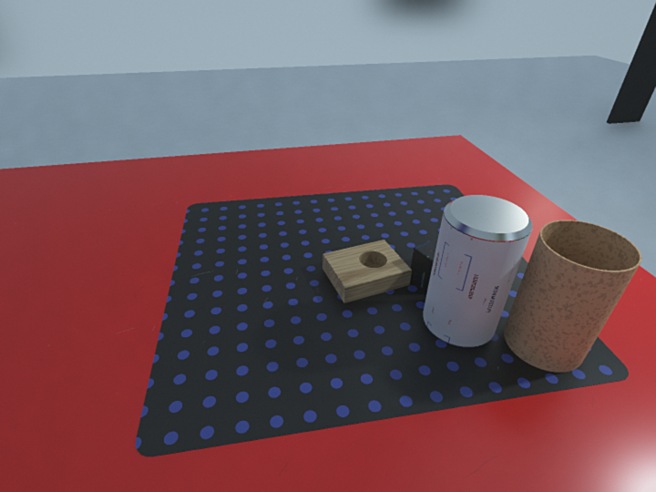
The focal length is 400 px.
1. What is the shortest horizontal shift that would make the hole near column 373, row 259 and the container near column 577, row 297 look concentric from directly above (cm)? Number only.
17.5
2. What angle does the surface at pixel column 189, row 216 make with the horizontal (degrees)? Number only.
2
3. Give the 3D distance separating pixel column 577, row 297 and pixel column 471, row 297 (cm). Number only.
7.3
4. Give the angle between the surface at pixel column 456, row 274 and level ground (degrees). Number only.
90
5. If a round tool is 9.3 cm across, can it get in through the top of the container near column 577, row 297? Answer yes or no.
No
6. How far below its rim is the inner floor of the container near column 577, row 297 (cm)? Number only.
10.4
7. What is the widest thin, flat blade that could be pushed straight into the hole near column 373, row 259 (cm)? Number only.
3.0
